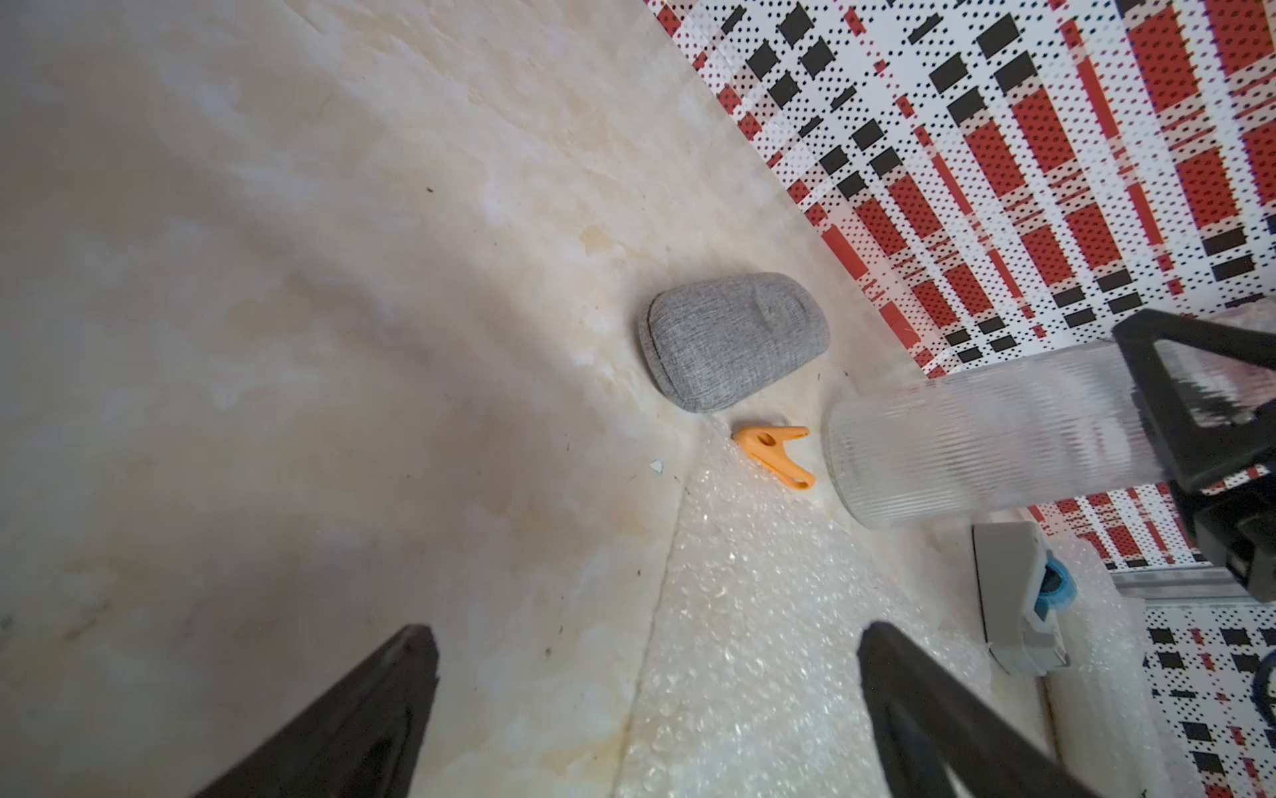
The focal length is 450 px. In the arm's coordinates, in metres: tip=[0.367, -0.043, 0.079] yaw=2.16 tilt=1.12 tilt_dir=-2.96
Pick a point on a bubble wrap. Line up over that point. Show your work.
Bubble wrap: at (751, 716)
Where the gripper would land: (510, 651)
Error right in the picture ≈ 0.114 m
Error up in the picture ≈ -0.022 m
Picture right, in the arm's axes = (cos(yaw), sin(yaw)) = (cos(2.16), sin(2.16)) = (-0.556, 0.831)
Picture up, in the arm's axes = (-sin(yaw), cos(yaw)) = (-0.831, -0.556)
Move = error right * picture right + error up * picture up = 0.114 * (-0.556, 0.831) + (-0.022) * (-0.831, -0.556) = (-0.045, 0.107) m
New position = tip + move = (0.367, -0.043) + (-0.045, 0.107) = (0.322, 0.064) m
Distance to move = sqrt((-0.045)^2 + 0.107^2) = 0.116 m
Lined up to begin with (within 0.02 m)? 0.116 >= 0.02, so no
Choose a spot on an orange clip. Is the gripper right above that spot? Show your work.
Orange clip: at (759, 441)
Where the gripper would land: (510, 651)
Error right in the picture ≈ 0.129 m
Error up in the picture ≈ 0.097 m
Picture right, in the arm's axes = (cos(yaw), sin(yaw)) = (cos(2.16), sin(2.16)) = (-0.556, 0.831)
Picture up, in the arm's axes = (-sin(yaw), cos(yaw)) = (-0.831, -0.556)
Move = error right * picture right + error up * picture up = 0.129 * (-0.556, 0.831) + 0.097 * (-0.831, -0.556) = (-0.152, 0.053) m
New position = tip + move = (0.367, -0.043) + (-0.152, 0.053) = (0.215, 0.010) m
Distance to move = sqrt((-0.152)^2 + 0.053^2) = 0.161 m
Lined up (within 0.02 m)? 0.161 >= 0.02, so no
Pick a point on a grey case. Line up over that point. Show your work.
Grey case: at (728, 334)
Where the gripper would land: (510, 651)
Error right in the picture ≈ 0.072 m
Error up in the picture ≈ 0.124 m
Picture right, in the arm's axes = (cos(yaw), sin(yaw)) = (cos(2.16), sin(2.16)) = (-0.556, 0.831)
Picture up, in the arm's axes = (-sin(yaw), cos(yaw)) = (-0.831, -0.556)
Move = error right * picture right + error up * picture up = 0.072 * (-0.556, 0.831) + 0.124 * (-0.831, -0.556) = (-0.143, -0.009) m
New position = tip + move = (0.367, -0.043) + (-0.143, -0.009) = (0.224, -0.052) m
Distance to move = sqrt((-0.143)^2 + (-0.009)^2) = 0.143 m
Lined up to begin with (within 0.02 m)? 0.143 >= 0.02, so no
